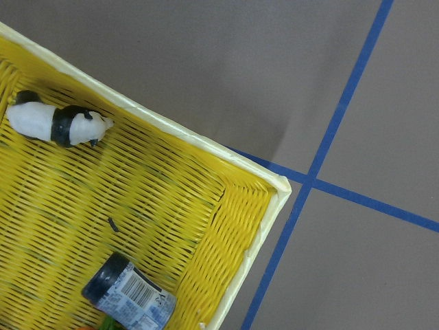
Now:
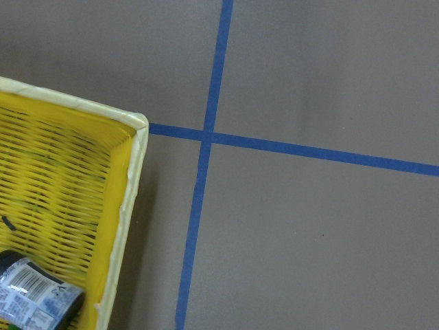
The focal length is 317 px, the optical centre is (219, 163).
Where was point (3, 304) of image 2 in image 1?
[116, 306]
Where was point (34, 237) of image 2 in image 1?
[134, 240]
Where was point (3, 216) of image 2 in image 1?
[109, 217]
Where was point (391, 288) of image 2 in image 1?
out of view
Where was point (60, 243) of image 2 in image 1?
[157, 250]
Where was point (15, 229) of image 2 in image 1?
[118, 230]
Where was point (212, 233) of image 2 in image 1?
[291, 265]
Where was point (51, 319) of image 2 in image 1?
[156, 325]
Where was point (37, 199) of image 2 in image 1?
[143, 208]
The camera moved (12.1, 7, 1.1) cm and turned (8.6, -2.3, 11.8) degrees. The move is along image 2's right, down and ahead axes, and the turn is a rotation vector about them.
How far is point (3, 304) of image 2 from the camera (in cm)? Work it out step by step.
Match in image 1: (116, 306)
Lens distortion: small
With the camera's turn undone = (116, 306) rotated by (-8.6, 2.3, -11.8) degrees = (160, 385)
Parallax in x = 160 − 3 = 157 px
Pixels from centre = 160 − 219 = -59 px
Depth = (focal length × move right − pixels from centre × move ahead) / parallax = (317 × 12.1 − (-59) × 1.1) / 157 = (3835.7 − (-64.9)) / 157 = 3900.6 / 157 = 24.8 cm
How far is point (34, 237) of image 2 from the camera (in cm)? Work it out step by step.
Match in image 1: (134, 240)
Lens distortion: small
With the camera's turn undone = (134, 240) rotated by (-8.6, 2.3, -11.8) degrees = (167, 307)
Parallax in x = 167 − 34 = 133 px
Pixels from centre = 167 − 219 = -52 px
Depth = (focal length × move right − pixels from centre × move ahead) / parallax = (317 × 12.1 − (-52) × 1.1) / 133 = (3835.7 − (-57.2)) / 133 = 3892.9 / 133 = 29.3 cm
